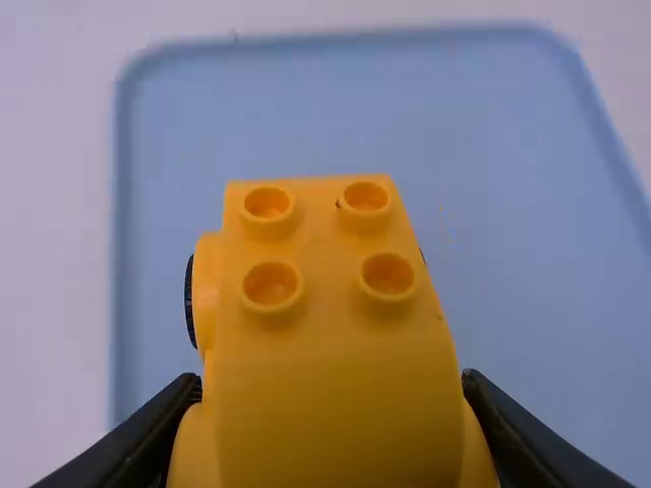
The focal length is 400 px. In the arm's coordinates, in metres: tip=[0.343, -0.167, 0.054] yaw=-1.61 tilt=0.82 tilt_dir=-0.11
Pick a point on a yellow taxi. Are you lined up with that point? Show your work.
Yellow taxi: at (337, 376)
Where the gripper would land if lowered vertically: (329, 394)
Gap right in the picture: about -0.001 m
Gap up in the picture: about 0.002 m
Picture right, in the arm's axes = (cos(yaw), sin(yaw)) = (cos(-1.61), sin(-1.61)) = (-0.039, -0.999)
Picture up, in the arm's axes = (-sin(yaw), cos(yaw)) = (0.999, -0.039)
Move = gap right * picture right + gap up * picture up = -0.001 * (-0.039, -0.999) + 0.002 * (0.999, -0.039) = (0.002, 0.001) m
New position = tip + move = (0.343, -0.167) + (0.002, 0.001) = (0.345, -0.166) m
Distance to move = sqrt(0.002^2 + 0.001^2) = 0.002 m
Lined up (within 0.02 m)? 0.002 < 0.02, so yes
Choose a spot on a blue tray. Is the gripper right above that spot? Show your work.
Blue tray: at (508, 182)
Where the gripper would land if lowered vertically: (329, 394)
Gap right in the picture: about 0.110 m
Gap up in the picture: about 0.113 m
Picture right, in the arm's axes = (cos(yaw), sin(yaw)) = (cos(-1.61), sin(-1.61)) = (-0.039, -0.999)
Picture up, in the arm's axes = (-sin(yaw), cos(yaw)) = (0.999, -0.039)
Move = gap right * picture right + gap up * picture up = 0.110 * (-0.039, -0.999) + 0.113 * (0.999, -0.039) = (0.109, -0.114) m
New position = tip + move = (0.343, -0.167) + (0.109, -0.114) = (0.452, -0.281) m
Distance to move = sqrt(0.109^2 + (-0.114)^2) = 0.158 m
Lined up (within 0.02 m)? 0.158 >= 0.02, so no
